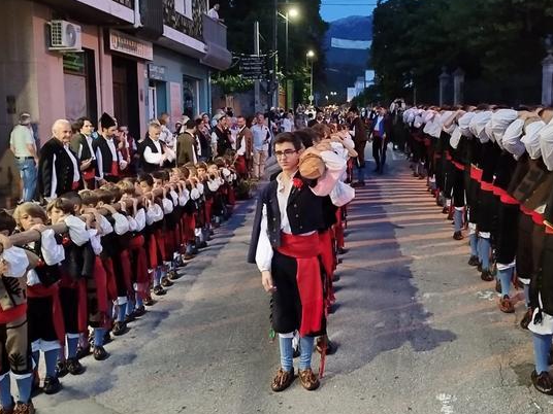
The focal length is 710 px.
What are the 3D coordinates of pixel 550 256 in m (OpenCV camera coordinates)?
(1.76, 0.32, 4.48)

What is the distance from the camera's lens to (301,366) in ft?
17.0

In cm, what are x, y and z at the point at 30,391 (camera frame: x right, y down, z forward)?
(-160, 121, 480)

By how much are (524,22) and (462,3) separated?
2974 mm

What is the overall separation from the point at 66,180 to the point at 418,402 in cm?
617

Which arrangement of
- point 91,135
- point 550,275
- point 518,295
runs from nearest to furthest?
point 550,275 → point 518,295 → point 91,135

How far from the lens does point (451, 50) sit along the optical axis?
38673 mm

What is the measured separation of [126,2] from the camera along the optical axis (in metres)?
17.7

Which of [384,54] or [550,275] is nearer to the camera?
[550,275]

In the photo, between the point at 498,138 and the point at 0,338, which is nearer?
the point at 0,338

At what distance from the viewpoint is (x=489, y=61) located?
3374 cm

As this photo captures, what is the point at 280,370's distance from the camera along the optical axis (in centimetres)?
524

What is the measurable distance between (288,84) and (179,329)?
154ft

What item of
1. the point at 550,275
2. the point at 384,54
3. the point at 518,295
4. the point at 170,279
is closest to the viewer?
the point at 550,275

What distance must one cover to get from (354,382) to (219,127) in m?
11.7

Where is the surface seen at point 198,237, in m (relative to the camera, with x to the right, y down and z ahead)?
(-1.10, 0.43, 10.30)

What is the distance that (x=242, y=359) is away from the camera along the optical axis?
5725 millimetres

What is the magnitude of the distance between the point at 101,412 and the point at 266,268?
1.46 metres

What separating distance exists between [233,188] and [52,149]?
4.91m

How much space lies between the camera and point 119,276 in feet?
21.1

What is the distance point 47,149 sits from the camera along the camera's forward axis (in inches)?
367

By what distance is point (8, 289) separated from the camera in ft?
15.0
